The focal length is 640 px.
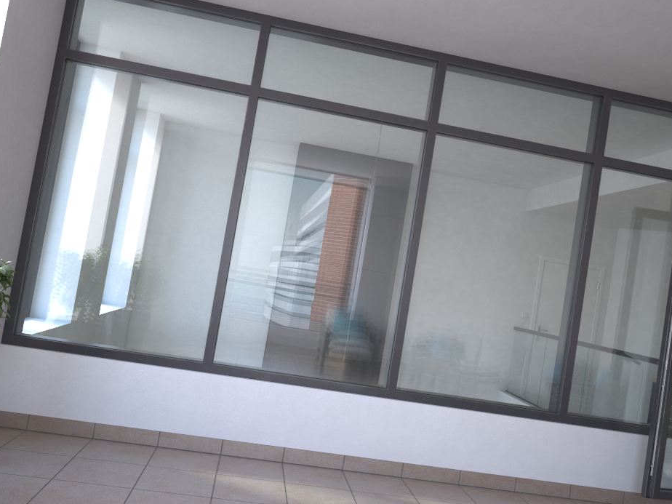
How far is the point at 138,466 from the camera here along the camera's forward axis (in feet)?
12.0

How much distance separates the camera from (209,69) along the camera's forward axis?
4.29 meters

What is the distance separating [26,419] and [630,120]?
179 inches

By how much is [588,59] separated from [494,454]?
270cm

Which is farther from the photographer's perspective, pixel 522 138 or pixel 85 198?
pixel 522 138

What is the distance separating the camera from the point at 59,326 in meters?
4.12

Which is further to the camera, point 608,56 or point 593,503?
point 593,503

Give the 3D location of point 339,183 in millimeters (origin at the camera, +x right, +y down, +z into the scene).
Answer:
(23, -463, 4366)

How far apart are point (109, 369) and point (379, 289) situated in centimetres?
181

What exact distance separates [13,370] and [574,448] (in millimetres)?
3721

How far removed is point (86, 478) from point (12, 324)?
1245mm

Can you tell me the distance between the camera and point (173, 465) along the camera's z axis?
3.79 meters

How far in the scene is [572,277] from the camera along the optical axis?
4543 mm

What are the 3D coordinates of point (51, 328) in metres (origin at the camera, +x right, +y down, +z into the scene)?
(-1.80, 0.48, 4.11)

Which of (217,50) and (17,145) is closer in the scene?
(17,145)

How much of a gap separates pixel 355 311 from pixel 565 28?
7.17 ft

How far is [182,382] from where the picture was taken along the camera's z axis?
4.14 m

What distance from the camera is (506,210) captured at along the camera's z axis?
14.8 ft

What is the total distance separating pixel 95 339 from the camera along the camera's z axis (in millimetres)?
4139

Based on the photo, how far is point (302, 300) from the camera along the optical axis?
170 inches

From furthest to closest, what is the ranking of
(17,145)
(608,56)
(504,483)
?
(504,483) → (608,56) → (17,145)

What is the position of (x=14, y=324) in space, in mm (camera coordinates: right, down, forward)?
(-2011, 456, 4069)

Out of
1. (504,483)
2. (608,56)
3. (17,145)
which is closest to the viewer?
(17,145)
